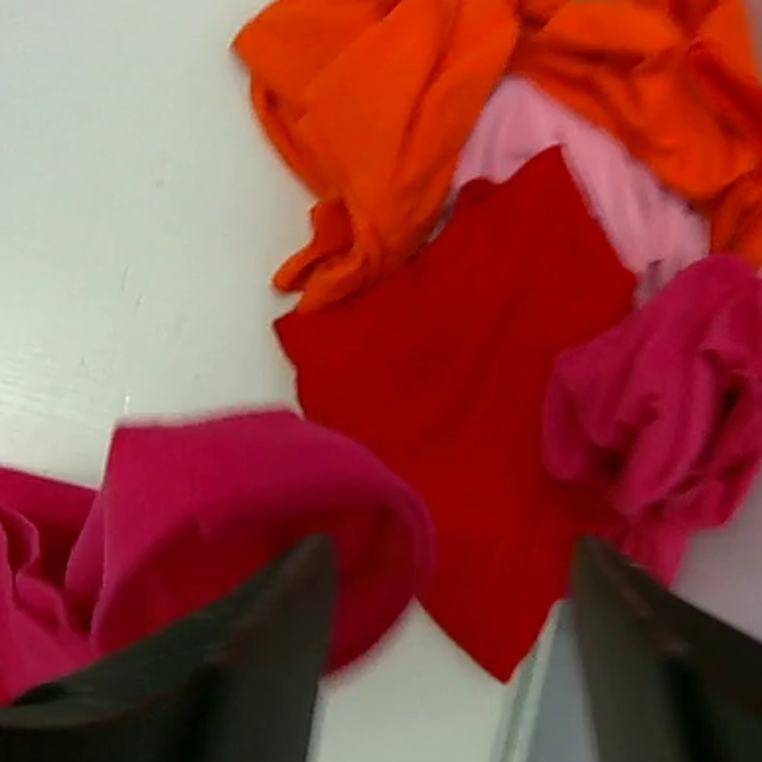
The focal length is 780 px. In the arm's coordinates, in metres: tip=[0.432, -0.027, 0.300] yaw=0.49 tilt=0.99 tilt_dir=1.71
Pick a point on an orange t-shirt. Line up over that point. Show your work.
Orange t-shirt: pixel (397, 89)
Where the gripper would land: (206, 506)
Offset right in the picture ≈ 0.079 m
Offset up in the picture ≈ 0.208 m
Picture right, in the arm's axes = (cos(yaw), sin(yaw)) = (cos(0.49), sin(0.49)) = (0.882, 0.471)
Picture up, in the arm's axes = (-sin(yaw), cos(yaw)) = (-0.471, 0.882)
Move = offset right × picture right + offset up × picture up = 0.079 × (0.882, 0.471) + 0.208 × (-0.471, 0.882) = (-0.028, 0.221) m
Goal = tip + move = (0.432, -0.027) + (-0.028, 0.221) = (0.404, 0.194) m
Distance to move = √((-0.028)² + 0.221²) = 0.223 m
Lined up before moving (within 0.02 m)? 0.223 ≥ 0.02, so no
